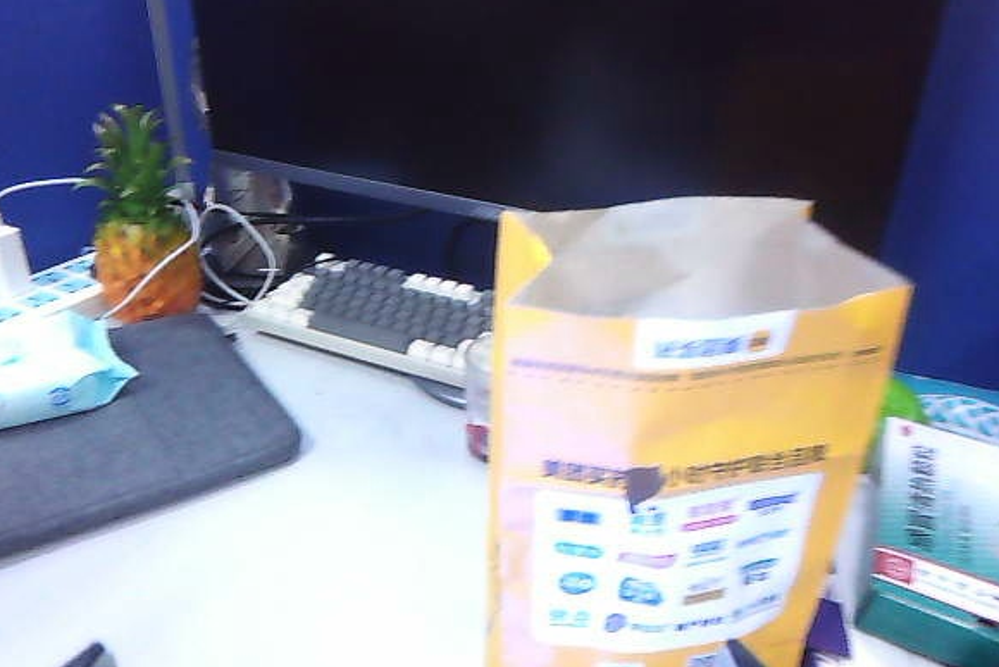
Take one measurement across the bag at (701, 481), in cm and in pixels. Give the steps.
Real size ≈ 15.1 cm
Endpoints: (489, 479), (856, 483)
Size in the image = √((856 - 489)² + (483 - 479)²) = 367 px
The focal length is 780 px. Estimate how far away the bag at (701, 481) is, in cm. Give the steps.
Distance from the camera = focal length × real size / size in the image = 780 × 15.1 / 367 = 32.1 cm
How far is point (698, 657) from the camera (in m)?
0.354
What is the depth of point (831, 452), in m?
0.313
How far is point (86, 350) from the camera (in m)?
0.678
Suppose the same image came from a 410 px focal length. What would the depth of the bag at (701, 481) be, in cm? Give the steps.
Distance from the camera = focal length × real size / size in the image = 410 × 15.1 / 367 = 16.9 cm
